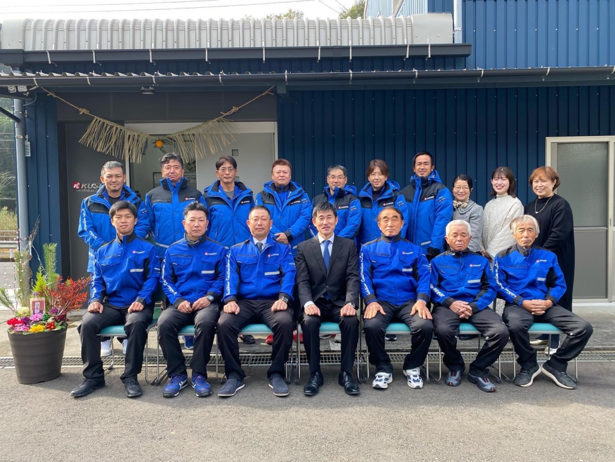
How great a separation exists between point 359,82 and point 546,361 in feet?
10.8

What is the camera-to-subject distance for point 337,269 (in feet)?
13.5

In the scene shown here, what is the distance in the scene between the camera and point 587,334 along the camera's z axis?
12.3 ft

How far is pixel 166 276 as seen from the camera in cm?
409

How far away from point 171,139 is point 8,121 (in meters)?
33.1

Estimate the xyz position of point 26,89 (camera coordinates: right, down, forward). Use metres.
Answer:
(-3.19, -1.61, 5.37)

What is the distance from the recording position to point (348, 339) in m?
3.84

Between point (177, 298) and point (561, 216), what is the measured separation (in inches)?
141

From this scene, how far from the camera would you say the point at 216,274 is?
416 centimetres

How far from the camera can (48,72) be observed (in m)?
6.05

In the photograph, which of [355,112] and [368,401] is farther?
[355,112]

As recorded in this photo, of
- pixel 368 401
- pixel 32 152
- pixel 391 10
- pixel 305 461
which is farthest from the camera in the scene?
pixel 391 10

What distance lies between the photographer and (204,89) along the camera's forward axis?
529 cm

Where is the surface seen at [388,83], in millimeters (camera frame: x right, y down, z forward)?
(893, -1630, 5227)

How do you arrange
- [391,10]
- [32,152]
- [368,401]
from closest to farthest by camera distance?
1. [368,401]
2. [32,152]
3. [391,10]

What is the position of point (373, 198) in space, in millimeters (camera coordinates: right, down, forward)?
(668, -330, 4762)

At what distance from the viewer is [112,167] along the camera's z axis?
4.55 m

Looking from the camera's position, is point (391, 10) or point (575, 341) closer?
point (575, 341)

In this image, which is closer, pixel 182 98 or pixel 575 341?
pixel 575 341

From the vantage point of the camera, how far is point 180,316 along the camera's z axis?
3867 mm

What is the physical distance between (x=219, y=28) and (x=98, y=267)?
3733 millimetres

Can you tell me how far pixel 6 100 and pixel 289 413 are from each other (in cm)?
3167

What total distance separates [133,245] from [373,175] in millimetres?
2342
